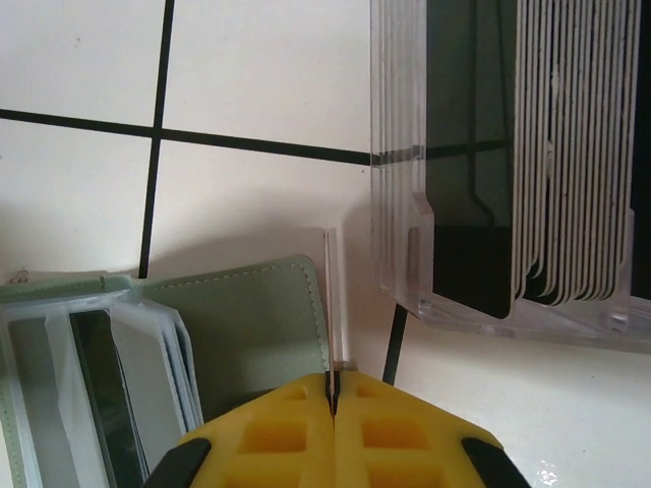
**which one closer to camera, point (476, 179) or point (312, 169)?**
Looks like point (476, 179).

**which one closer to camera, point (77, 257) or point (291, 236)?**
Looks like point (291, 236).

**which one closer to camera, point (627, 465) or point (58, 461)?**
Looks like point (627, 465).

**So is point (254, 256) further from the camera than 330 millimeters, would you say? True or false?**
False.

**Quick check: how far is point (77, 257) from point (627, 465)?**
~204 millimeters

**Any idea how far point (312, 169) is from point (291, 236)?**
It comes to 24 millimeters.

